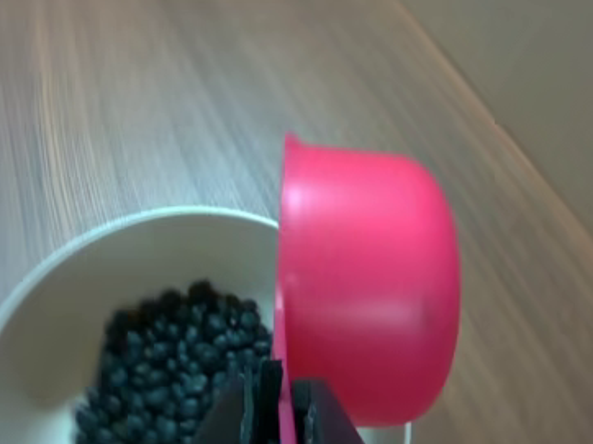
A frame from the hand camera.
Prompt: Are my fingertips within 43 centimeters of the white bowl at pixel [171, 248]?
[A] Yes
[B] No
Response: [A] Yes

Prompt: Are my fingertips within 6 centimeters of the scoop at pixel [367, 297]?
[A] No
[B] Yes
Response: [B] Yes

